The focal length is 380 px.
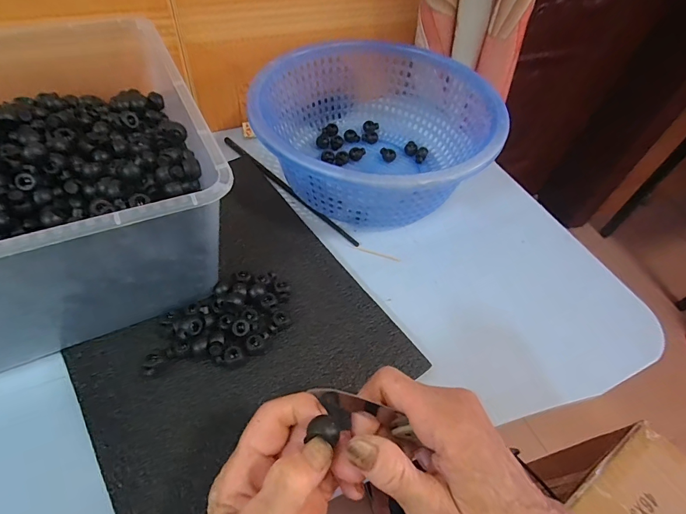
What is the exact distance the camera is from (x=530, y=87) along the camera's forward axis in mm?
1360

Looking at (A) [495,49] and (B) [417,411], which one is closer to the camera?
(B) [417,411]

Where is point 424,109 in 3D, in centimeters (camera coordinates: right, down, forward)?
(11.4, -20.7, 53.7)

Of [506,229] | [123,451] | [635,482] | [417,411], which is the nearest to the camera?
[417,411]

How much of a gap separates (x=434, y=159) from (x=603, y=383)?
1.084 feet

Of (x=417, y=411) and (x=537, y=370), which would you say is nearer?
(x=417, y=411)

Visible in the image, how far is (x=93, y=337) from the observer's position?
0.33 meters

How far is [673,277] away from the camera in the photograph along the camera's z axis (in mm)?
1664

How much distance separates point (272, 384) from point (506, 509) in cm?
18.9

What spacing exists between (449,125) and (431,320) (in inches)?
10.92

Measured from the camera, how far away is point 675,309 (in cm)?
144.4

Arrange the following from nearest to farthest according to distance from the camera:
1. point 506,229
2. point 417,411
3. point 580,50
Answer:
point 417,411
point 506,229
point 580,50

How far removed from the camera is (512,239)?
17.54 inches

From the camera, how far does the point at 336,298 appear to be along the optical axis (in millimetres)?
375

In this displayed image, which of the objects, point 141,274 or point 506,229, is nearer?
point 141,274

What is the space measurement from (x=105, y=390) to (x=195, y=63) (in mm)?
381

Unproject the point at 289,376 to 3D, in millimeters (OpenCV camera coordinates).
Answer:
(-45, 100, 321)

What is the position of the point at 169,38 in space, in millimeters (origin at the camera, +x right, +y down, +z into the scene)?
(-197, -249, 434)

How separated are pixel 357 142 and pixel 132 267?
1.135ft

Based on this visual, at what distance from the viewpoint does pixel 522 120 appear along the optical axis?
144.3cm

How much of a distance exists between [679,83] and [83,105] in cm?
151.7

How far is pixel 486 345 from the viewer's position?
369 millimetres

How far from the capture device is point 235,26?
0.46 meters
